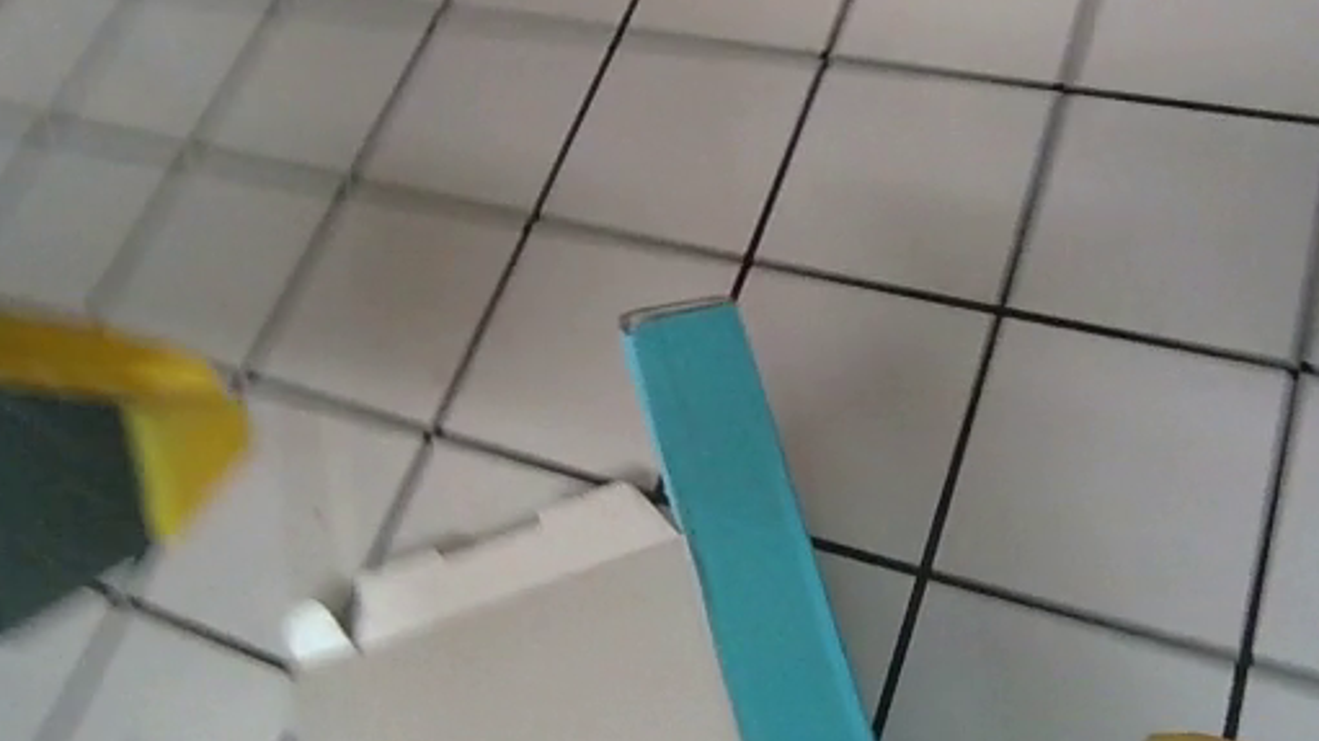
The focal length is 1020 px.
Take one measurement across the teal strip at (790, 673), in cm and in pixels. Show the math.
True size ≈ 2.4 cm
Edge pixels: (729, 691), (846, 658)
Size in the image = √((846 − 729)² + (691 − 658)²) = 122 px
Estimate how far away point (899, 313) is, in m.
0.376
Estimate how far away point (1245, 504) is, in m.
0.322
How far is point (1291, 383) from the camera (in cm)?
33.4
